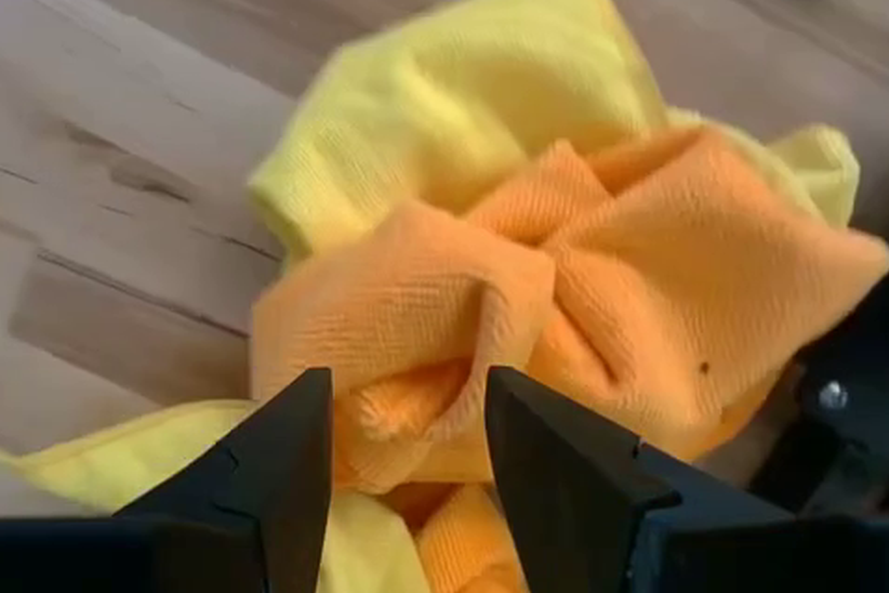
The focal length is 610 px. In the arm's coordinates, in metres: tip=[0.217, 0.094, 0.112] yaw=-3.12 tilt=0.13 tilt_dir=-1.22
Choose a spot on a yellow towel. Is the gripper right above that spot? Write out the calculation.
Yellow towel: at (462, 82)
Going straight down, the gripper lands at: (413, 332)
Gap right in the image ≈ 0.016 m
Gap up in the image ≈ 0.063 m
Image right, in the arm's axes = (cos(yaw), sin(yaw)) = (cos(-3.12), sin(-3.12)) = (-1.000, -0.022)
Image up, in the arm's axes = (-sin(yaw), cos(yaw)) = (0.022, -1.000)
Move = gap right · image right + gap up · image up = 0.016 · (-1.000, -0.022) + 0.063 · (0.022, -1.000) = (-0.015, -0.063) m
New position = tip + move = (0.217, 0.094) + (-0.015, -0.063) = (0.202, 0.031) m
Distance to move = √((-0.015)² + (-0.063)²) = 0.065 m
Lined up (within 0.02 m)? 0.065 ≥ 0.02, so no
